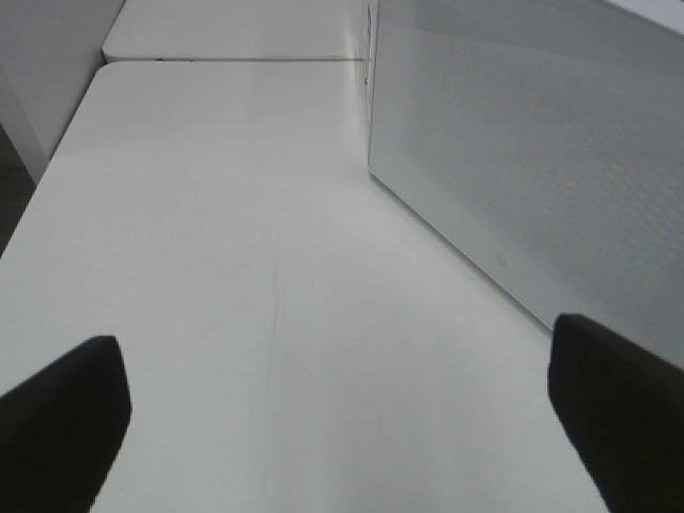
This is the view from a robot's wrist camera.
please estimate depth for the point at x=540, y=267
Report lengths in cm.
41.6 centimetres.
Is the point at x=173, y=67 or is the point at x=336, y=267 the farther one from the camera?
The point at x=173, y=67.
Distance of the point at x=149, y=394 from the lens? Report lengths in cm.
39.7 centimetres.
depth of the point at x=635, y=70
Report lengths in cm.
29.0 centimetres.
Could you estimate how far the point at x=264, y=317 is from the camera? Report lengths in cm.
44.4 centimetres.
